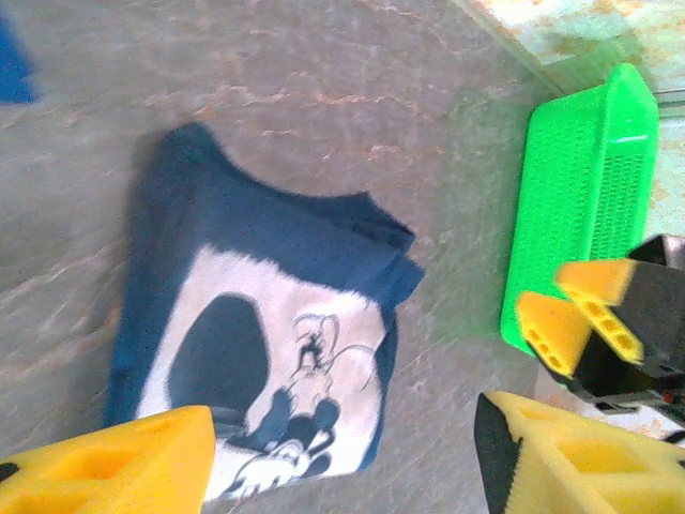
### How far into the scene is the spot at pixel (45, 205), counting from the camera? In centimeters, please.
19.0 cm

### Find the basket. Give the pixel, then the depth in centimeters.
(578, 205), 45.2 cm

